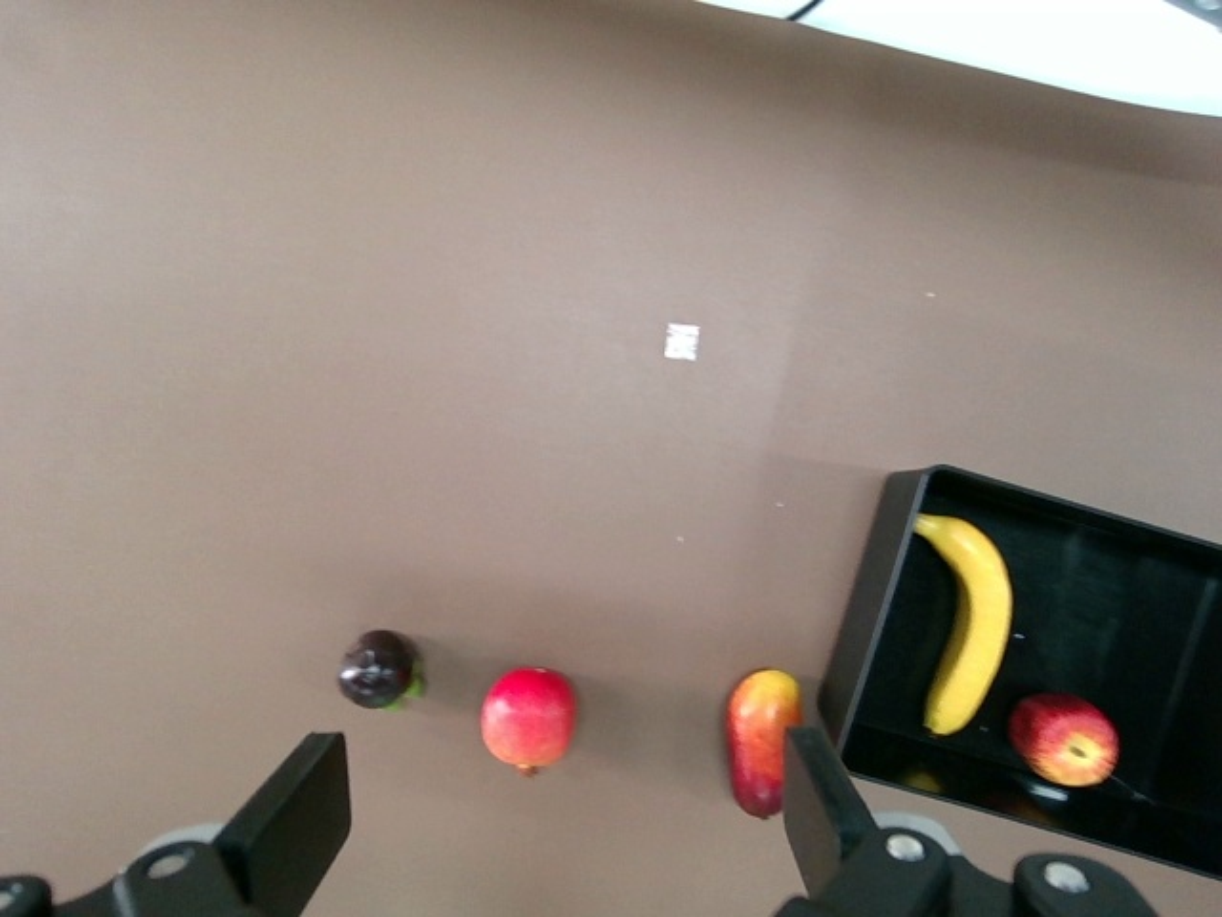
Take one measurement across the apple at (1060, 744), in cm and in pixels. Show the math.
Real size ≈ 7.2 cm
Opposite edges: (1044, 778), (1083, 699)
Apparent size = √((1083 - 1044)² + (778 - 699)²) = 88 px
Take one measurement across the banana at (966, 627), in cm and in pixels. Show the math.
Real size ≈ 16.5 cm
Opposite edges: (961, 520), (971, 718)
Apparent size = √((971 - 961)² + (718 - 520)²) = 198 px
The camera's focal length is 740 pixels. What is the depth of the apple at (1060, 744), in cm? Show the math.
Distance = focal length · real size / apparent size = 740 · 7.2 / 88 = 60.5 cm
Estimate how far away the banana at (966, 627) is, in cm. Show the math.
Distance = focal length · real size / apparent size = 740 · 16.5 / 198 = 61.7 cm
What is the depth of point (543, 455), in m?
0.632
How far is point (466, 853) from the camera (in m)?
0.653
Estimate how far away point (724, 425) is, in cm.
63.1
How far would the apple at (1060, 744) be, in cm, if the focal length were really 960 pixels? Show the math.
Distance = focal length · real size / apparent size = 960 · 7.2 / 88 = 78.5 cm
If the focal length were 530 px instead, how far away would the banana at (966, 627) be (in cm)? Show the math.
Distance = focal length · real size / apparent size = 530 · 16.5 / 198 = 44.2 cm
